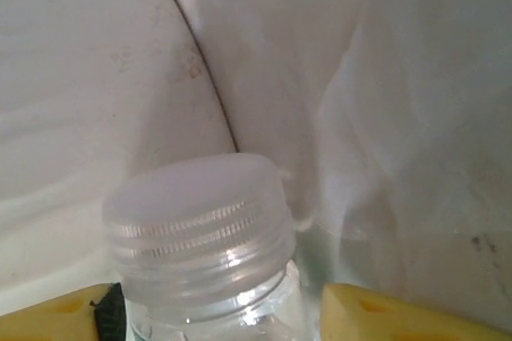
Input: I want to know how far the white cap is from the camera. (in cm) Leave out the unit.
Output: 8
